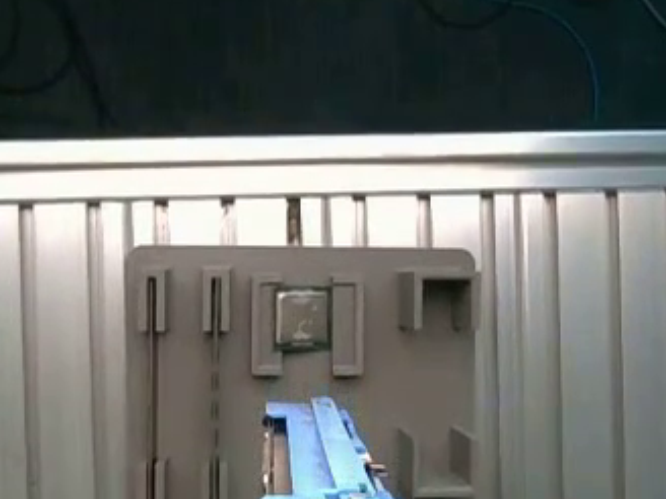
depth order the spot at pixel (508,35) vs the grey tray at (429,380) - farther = the spot at pixel (508,35)
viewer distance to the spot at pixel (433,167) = 502 millimeters
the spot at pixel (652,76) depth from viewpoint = 1429 millimeters
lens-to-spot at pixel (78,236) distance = 473 millimeters
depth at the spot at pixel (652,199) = 519 millimeters
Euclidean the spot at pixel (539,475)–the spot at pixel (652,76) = 1111 millimeters
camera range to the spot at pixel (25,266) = 468 millimeters
